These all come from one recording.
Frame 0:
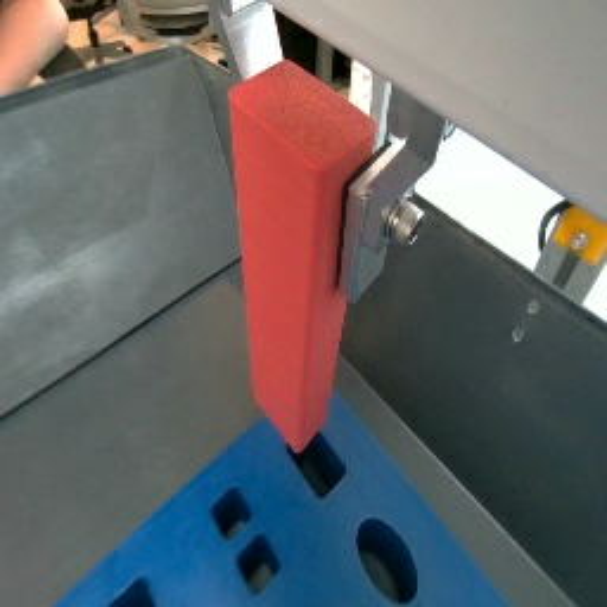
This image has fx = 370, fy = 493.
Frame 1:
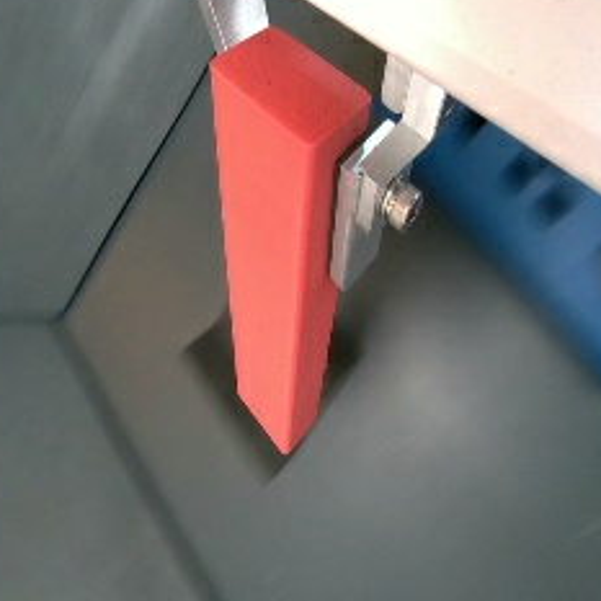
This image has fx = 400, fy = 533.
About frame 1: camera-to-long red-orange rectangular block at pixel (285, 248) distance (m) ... 0.129
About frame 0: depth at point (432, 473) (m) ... 0.332
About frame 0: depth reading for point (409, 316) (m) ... 0.335
